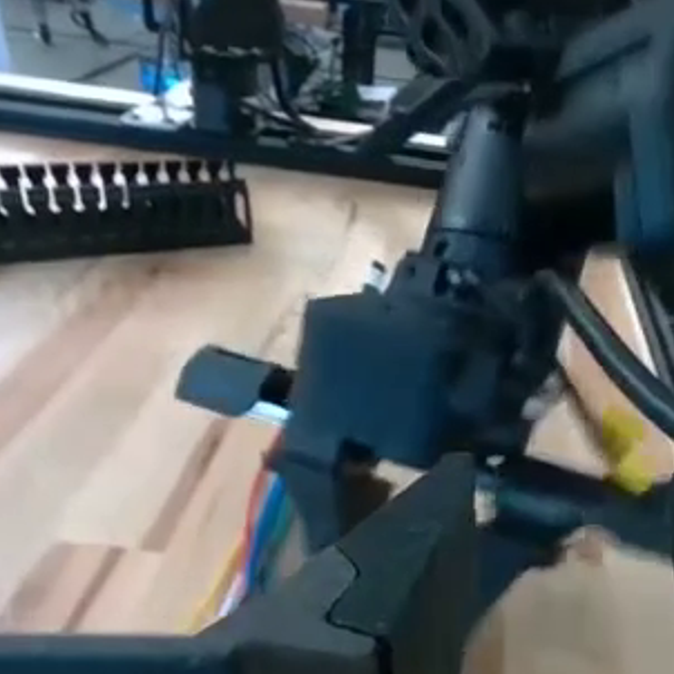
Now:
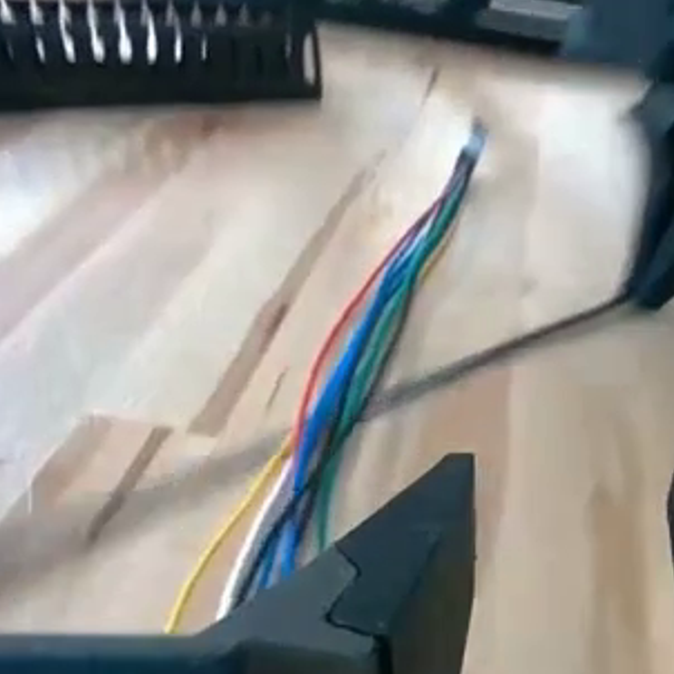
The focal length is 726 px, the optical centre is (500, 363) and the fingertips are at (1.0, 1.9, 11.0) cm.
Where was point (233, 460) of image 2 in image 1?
[179, 572]
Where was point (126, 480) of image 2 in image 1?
[88, 594]
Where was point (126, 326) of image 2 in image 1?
[84, 463]
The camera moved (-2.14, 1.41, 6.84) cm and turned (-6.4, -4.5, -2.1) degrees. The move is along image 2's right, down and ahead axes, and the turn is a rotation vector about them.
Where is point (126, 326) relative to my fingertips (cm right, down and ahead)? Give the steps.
In image 1: (84, 463)
Lens distortion: small
With the camera's turn undone = (84, 463) rotated by (6.4, 4.5, 2.1) degrees = (158, 365)
Disparity in y = 365 − 326 = 39 px
Pixels from centre = 365 − 363 = 2 px
Depth = (focal length × move down − pixels from centre × move ahead) ÷ disparity = (726 × 1.41 − 2 × 6.84) ÷ 39 = (1023.66 − 13.68) ÷ 39 = 1009.98 ÷ 39 = 25.9 cm
Right of the camera ≈ -13.5 cm
Down from the camera ≈ -1.3 cm
Offset = (right, down, depth) − fingertips = (-13.5, -1.3, 25.9) − (1.0, 1.9, 11.0) = (-14.5, -3.2, 14.9) cm
If I closed now, would that point be between the fingertips? no
